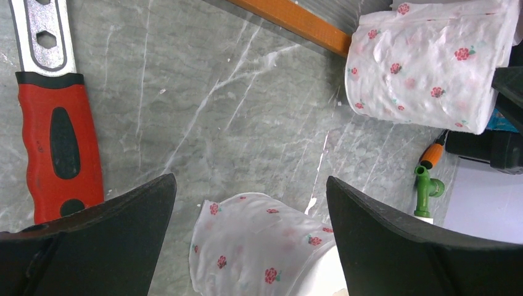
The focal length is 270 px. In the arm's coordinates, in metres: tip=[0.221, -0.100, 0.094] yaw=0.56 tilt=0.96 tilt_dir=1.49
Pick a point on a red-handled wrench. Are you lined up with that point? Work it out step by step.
Red-handled wrench: pixel (64, 169)
Where the gripper would land, going straight down: (184, 157)
Offset right in the image: about -0.079 m
Offset up in the image: about 0.005 m, ignoring height (the point only appears below the landing spot because of the viewpoint)
Image right, in the arm's axes = (cos(yaw), sin(yaw)) = (cos(0.56), sin(0.56)) = (0.847, 0.531)
Image up, in the arm's axes = (-sin(yaw), cos(yaw)) = (-0.531, 0.847)
Move = offset right * image right + offset up * image up = -0.079 * (0.847, 0.531) + 0.005 * (-0.531, 0.847) = (-0.070, -0.038) m
New position = tip + move = (0.221, -0.100) + (-0.070, -0.038) = (0.151, -0.138) m
Distance to move = sqrt((-0.070)^2 + (-0.038)^2) = 0.080 m
Lined up (within 0.02 m)? 0.080 >= 0.02, so no
